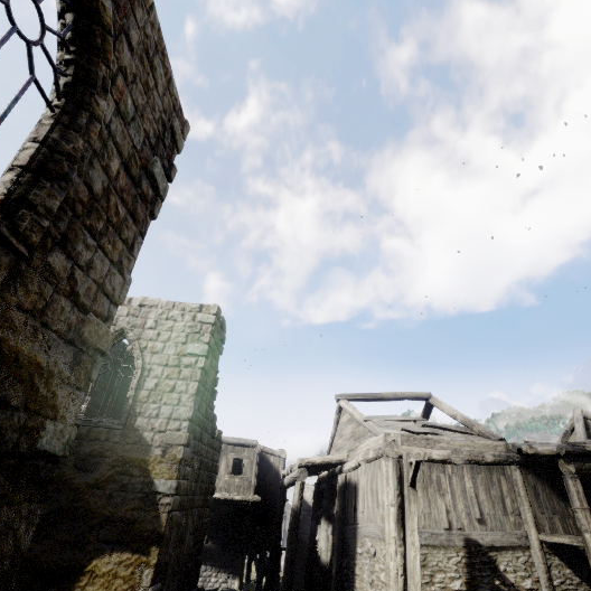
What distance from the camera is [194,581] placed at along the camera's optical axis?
1355 cm

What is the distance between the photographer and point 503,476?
41.4ft

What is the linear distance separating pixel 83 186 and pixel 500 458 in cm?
1504

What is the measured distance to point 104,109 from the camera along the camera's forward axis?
4390mm

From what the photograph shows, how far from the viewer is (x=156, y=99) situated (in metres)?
5.85

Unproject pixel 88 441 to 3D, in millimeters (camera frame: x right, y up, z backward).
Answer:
(-6226, -4424, -10921)

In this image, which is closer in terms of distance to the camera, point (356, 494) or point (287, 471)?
point (356, 494)

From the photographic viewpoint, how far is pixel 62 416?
14.0 ft

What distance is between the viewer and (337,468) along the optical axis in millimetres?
17114

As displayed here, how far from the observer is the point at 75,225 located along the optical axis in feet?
13.7

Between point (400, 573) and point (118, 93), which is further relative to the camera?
point (400, 573)

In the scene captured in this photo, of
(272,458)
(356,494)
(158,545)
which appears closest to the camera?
(158,545)

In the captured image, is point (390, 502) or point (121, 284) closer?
point (121, 284)

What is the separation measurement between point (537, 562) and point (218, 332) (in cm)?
1320

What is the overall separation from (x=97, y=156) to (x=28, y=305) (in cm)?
201

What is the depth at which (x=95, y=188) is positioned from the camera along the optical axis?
4494mm

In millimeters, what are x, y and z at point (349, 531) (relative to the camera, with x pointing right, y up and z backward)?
(2165, -9359, -13972)

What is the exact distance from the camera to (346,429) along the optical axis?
55.9 feet

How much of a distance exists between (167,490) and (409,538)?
6.87 meters

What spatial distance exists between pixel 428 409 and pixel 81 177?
18.7 meters

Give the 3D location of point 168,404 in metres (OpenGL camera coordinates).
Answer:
(-4.04, -3.49, -11.47)

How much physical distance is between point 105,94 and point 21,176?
5.09ft

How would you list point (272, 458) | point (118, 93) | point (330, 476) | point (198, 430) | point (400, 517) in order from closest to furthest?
point (118, 93) < point (400, 517) < point (198, 430) < point (330, 476) < point (272, 458)
